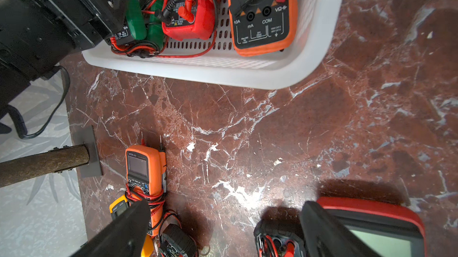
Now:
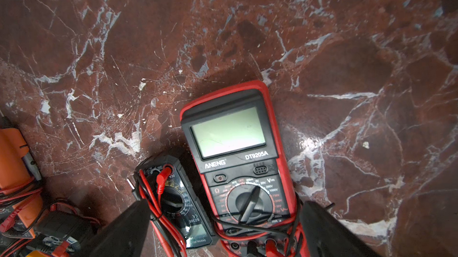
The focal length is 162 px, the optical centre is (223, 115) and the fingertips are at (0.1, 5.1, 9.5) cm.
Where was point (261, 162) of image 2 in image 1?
out of view
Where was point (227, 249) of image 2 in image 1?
out of view
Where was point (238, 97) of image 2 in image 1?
[390, 223]
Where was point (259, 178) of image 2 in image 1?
out of view
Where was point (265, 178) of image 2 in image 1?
out of view
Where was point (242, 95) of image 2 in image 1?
[395, 223]
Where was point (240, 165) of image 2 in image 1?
out of view
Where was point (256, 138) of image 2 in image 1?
out of view
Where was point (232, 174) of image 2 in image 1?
out of view
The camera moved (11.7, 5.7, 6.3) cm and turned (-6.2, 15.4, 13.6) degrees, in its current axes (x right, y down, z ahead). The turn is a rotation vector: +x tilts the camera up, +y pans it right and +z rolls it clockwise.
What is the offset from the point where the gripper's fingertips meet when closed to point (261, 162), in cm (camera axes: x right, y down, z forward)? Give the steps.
Same point in image 1: out of view, so can't triangulate
Estimated depth ≈ 15.0 cm
Right of the camera ≈ 3.5 cm
Down from the camera ≈ 4.1 cm
From the fingertips = (right, down, depth) − fingertips = (3.5, 4.1, 15.0) − (0.1, 5.1, 9.5) = (3.4, -1.0, 5.5) cm
Is that point where the fingertips would close? no
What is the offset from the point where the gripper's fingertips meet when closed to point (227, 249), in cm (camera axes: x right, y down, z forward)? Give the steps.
Same point in image 1: out of view, so can't triangulate
Estimated depth ≈ 17.5 cm
Right of the camera ≈ 0.4 cm
Down from the camera ≈ 13.6 cm
From the fingertips = (right, down, depth) − fingertips = (0.4, 13.6, 17.5) − (0.1, 5.1, 9.5) = (0.3, 8.5, 8.0) cm
Is that point where the fingertips would close? no
